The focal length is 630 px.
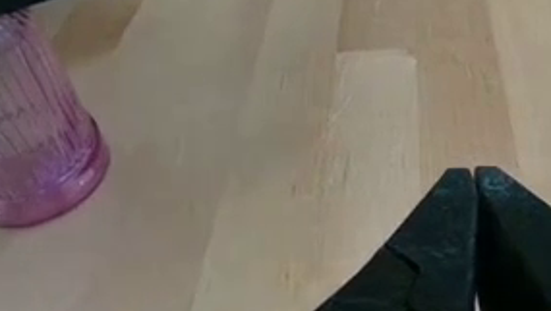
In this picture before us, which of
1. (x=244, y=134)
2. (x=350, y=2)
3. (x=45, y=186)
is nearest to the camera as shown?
(x=45, y=186)

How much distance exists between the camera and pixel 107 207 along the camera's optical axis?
318 millimetres

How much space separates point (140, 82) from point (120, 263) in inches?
5.05

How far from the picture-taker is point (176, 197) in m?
0.314

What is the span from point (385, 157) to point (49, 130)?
0.150 metres

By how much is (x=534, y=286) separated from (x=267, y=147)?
262 mm

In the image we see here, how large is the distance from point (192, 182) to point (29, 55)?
0.093 meters

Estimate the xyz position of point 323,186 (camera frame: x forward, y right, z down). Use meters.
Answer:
(0.300, 0.024, 0.014)

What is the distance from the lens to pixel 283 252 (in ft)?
0.916

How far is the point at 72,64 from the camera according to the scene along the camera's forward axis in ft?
1.341

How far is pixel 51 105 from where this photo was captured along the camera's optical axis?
0.940 ft

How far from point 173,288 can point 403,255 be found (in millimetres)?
218

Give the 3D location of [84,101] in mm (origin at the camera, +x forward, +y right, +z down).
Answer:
(379, -106, -32)

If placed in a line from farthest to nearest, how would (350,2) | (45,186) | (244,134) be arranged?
1. (350,2)
2. (244,134)
3. (45,186)

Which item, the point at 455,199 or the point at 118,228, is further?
the point at 118,228

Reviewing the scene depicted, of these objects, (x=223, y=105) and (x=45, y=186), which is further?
(x=223, y=105)

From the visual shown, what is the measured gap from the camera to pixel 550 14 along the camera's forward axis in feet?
1.181

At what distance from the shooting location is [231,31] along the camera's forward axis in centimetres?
40.4

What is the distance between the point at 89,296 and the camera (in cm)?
28.5

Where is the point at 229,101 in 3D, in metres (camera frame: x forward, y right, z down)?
(0.356, -0.024, -0.031)

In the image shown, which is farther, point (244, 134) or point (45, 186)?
point (244, 134)

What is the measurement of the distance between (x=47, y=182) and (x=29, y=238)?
0.098 feet

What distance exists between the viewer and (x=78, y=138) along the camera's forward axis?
0.305m
